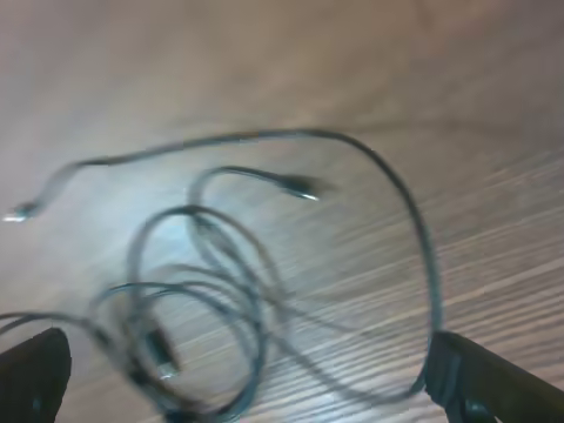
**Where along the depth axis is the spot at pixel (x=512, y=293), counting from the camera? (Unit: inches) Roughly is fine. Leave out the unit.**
8

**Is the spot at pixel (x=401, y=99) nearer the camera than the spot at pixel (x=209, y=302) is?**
yes

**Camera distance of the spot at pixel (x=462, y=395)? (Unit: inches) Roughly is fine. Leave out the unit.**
3

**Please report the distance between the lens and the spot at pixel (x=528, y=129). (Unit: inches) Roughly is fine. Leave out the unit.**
7

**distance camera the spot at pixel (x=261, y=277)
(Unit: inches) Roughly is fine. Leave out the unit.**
10

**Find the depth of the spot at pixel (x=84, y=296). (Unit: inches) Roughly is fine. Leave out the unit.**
13

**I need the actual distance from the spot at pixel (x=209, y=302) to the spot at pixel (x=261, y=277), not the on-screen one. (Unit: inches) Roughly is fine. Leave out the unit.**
2

